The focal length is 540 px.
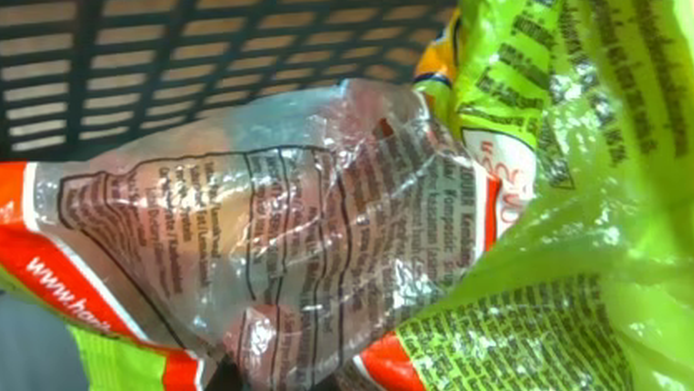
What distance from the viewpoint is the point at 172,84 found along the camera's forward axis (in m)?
0.263

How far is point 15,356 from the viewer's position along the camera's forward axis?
0.896 ft

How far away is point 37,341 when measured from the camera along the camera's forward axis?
280mm

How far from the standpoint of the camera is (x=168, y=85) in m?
0.264

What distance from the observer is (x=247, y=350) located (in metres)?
0.080

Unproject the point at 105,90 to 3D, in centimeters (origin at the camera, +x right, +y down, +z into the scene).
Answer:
(-11.3, -4.9, 24.0)

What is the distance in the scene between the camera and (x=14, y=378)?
272 mm

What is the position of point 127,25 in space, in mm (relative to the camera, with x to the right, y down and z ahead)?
(-83, -64, 193)

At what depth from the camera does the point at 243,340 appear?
0.081m

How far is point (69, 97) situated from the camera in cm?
23.3

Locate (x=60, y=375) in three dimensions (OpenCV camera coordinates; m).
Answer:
(-0.159, 0.100, 0.284)

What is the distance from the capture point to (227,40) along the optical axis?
0.237 m
